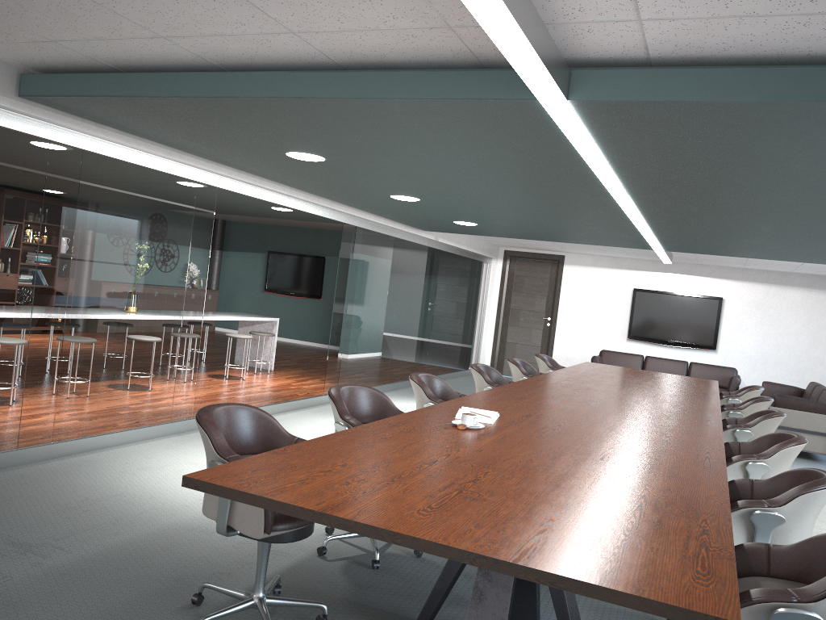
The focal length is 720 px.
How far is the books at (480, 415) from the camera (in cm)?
343.5
